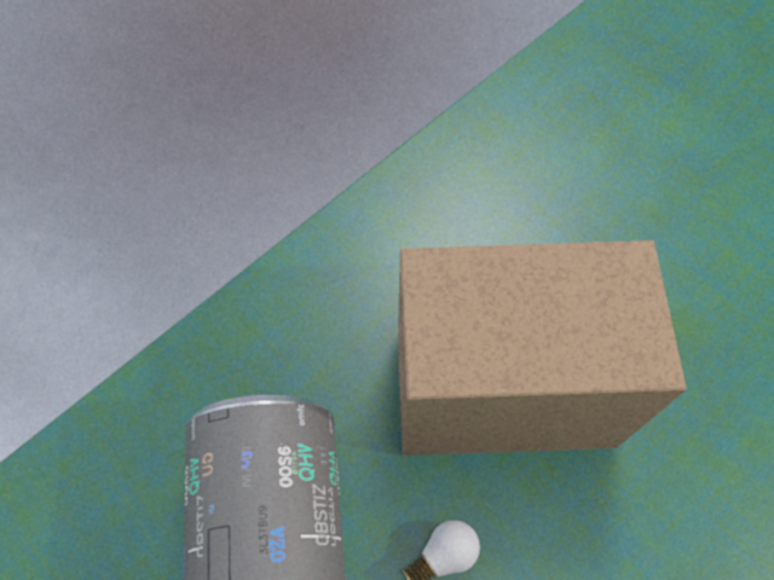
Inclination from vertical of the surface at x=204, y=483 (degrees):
54
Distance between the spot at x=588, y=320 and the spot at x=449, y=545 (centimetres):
11.7
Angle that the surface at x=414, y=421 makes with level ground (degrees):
90
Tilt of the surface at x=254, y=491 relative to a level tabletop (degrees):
3
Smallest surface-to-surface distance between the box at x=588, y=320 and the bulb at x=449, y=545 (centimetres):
3.3
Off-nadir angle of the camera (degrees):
26
